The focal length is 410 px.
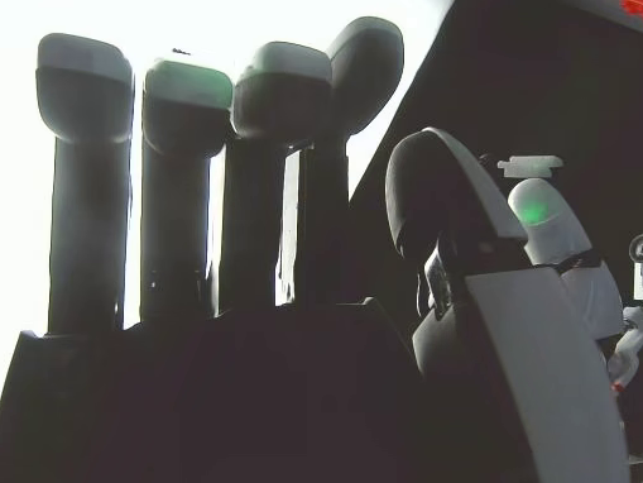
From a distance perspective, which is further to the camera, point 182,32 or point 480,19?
point 480,19

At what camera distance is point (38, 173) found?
347 mm

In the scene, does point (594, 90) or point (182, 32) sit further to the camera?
point (594, 90)

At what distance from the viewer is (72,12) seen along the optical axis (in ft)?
0.99

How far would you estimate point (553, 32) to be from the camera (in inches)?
21.07

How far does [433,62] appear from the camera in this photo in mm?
560

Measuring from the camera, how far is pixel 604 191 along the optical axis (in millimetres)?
541

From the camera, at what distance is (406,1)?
47.7 centimetres

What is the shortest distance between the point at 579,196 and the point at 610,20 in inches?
8.99

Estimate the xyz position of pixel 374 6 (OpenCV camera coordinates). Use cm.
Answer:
(6.0, -26.6, 45.6)

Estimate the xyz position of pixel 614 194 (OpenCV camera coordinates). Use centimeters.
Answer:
(39.8, -6.5, 53.5)

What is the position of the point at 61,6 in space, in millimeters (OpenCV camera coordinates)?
(-199, -179, 297)

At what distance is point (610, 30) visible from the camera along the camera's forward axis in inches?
20.00

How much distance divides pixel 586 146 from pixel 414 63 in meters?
0.26

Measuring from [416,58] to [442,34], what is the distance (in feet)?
0.17

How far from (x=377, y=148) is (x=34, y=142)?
1.399 ft

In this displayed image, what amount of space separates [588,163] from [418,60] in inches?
10.69

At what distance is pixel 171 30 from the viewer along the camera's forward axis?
351 millimetres

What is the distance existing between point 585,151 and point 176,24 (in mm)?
529

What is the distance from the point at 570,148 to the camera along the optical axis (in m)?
0.55
